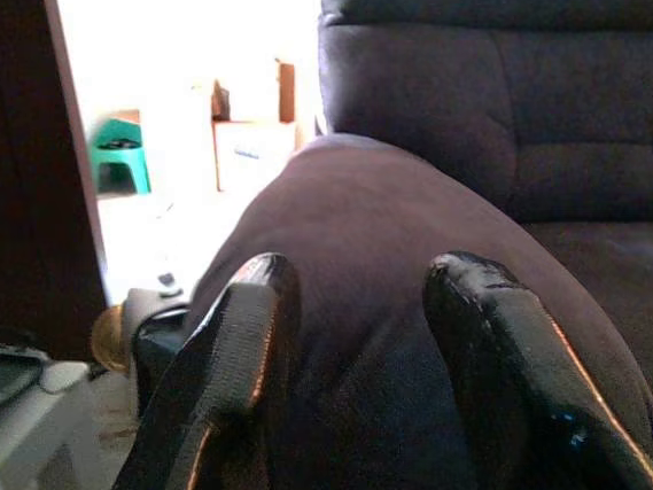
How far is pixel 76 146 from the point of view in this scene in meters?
0.879

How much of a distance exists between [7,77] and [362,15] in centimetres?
64.2

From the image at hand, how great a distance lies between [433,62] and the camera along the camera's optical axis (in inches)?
26.49

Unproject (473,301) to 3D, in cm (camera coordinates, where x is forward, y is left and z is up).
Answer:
(7.6, -2.4, -0.9)

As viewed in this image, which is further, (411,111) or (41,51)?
(41,51)

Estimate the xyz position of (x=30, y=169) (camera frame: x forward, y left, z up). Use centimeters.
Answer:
(87.0, 55.6, 14.2)

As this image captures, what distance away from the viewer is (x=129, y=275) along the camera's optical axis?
0.963 m

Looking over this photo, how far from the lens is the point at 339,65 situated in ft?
2.329

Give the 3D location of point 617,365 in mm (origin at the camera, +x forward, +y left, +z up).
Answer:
(226, -144, -60)

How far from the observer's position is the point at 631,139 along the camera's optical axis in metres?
0.709

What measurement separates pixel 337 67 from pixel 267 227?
1.714ft

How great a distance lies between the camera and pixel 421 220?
10.45 inches

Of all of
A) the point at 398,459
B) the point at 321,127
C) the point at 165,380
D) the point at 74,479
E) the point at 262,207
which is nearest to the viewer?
the point at 165,380

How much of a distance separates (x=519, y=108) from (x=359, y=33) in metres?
0.264

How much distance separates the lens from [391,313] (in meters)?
0.207

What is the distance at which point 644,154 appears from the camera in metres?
0.714

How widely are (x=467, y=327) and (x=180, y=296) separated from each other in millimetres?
869

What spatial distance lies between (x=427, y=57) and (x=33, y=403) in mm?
652

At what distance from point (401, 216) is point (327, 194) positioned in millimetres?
55

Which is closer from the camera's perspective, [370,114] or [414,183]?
[414,183]

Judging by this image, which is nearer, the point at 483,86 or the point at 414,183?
the point at 414,183

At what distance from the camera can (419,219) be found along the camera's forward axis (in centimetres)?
26.7

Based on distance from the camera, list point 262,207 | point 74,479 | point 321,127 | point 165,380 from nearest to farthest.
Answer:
point 165,380, point 262,207, point 74,479, point 321,127
